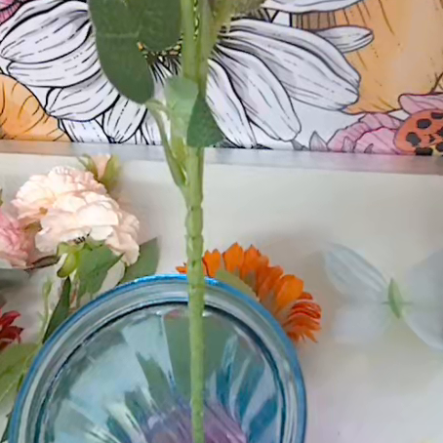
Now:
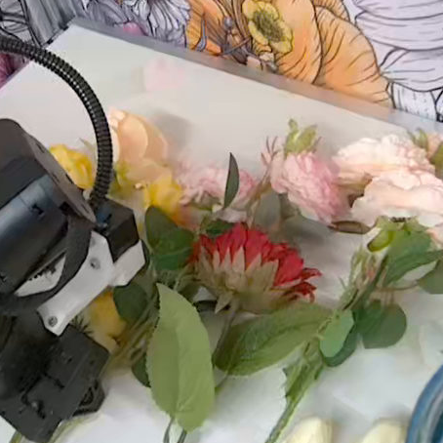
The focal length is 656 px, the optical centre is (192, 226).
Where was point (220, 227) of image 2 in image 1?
out of view
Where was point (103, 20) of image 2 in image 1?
out of view
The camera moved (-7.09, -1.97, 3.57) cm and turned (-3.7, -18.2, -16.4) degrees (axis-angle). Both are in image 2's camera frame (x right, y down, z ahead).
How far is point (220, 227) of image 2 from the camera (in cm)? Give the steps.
Match in image 1: out of view, so can't triangulate
Depth by eye ~ 49.1 cm
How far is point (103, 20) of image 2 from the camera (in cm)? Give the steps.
Match in image 1: out of view, so can't triangulate
Depth by eye ~ 83.5 cm
